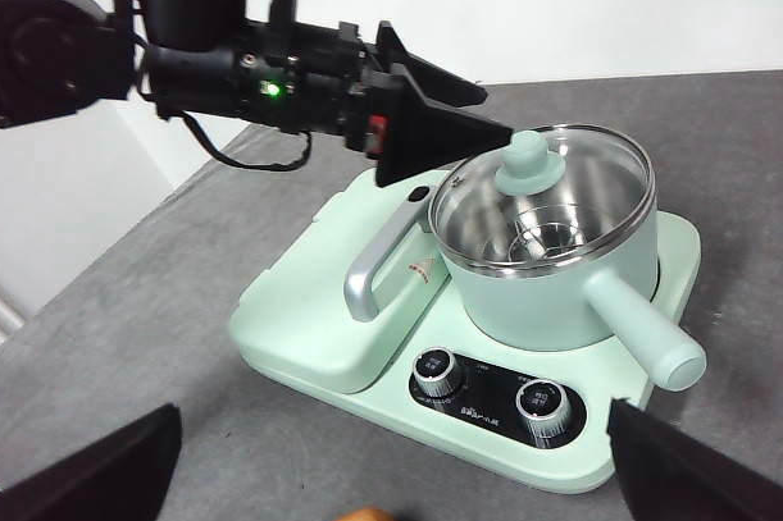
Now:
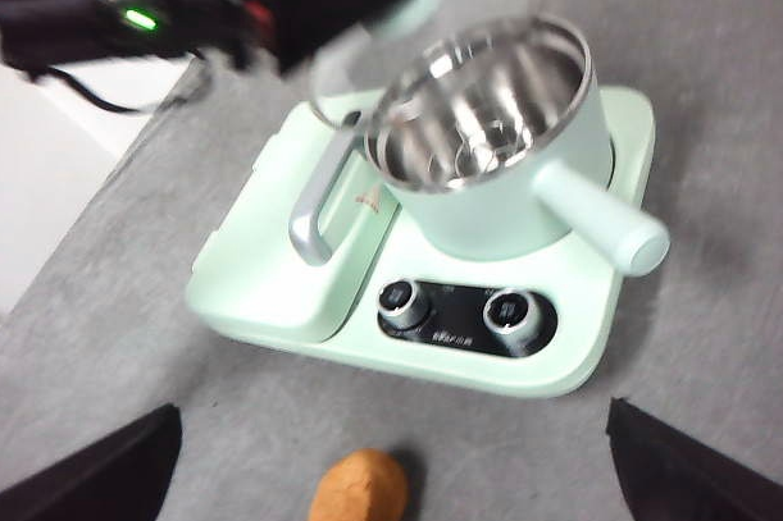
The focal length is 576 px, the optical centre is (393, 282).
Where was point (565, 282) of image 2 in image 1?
[599, 384]
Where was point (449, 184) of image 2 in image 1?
[503, 270]
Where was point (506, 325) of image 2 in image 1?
[535, 414]
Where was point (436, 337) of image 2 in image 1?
[463, 411]
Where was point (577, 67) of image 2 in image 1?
[640, 186]
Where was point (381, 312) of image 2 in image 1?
[415, 377]
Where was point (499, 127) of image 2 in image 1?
[554, 225]
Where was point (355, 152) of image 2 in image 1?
[417, 224]
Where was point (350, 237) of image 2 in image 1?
[396, 300]
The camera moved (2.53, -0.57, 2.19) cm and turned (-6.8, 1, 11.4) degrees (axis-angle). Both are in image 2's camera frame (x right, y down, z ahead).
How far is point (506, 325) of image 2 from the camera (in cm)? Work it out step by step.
Same point in image 1: (535, 414)
Lens distortion: small
Corrected for the turn = (535, 414) rotated by (6.8, -1, -11.4) degrees = (538, 315)
Parallax in x = 538 - 506 = 32 px
Pixels from centre = 538 - 393 = 145 px
Depth = (focal length * move right - pixels from centre * move ahead) / parallax = (576 * 2.53 - 145 * 2.19) / 32 = (1457.28 - 317.55) / 32 = 1139.73 / 32 = 35.6 cm
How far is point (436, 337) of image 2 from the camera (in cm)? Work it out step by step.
Same point in image 1: (463, 411)
Lens distortion: small
Corrected for the turn = (463, 411) rotated by (6.8, -1, -11.4) degrees = (469, 326)
Parallax in x = 469 - 436 = 33 px
Pixels from centre = 469 - 393 = 76 px
Depth = (focal length * move right - pixels from centre * move ahead) / parallax = (576 * 2.53 - 76 * 2.19) / 33 = (1457.28 - 166.44) / 33 = 1290.84 / 33 = 39.1 cm
